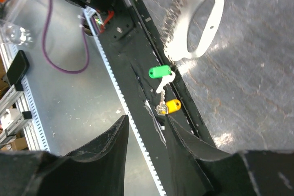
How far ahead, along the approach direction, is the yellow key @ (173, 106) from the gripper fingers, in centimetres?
Approx. 12.6 cm
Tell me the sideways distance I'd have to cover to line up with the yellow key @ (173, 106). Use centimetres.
5.2 cm right
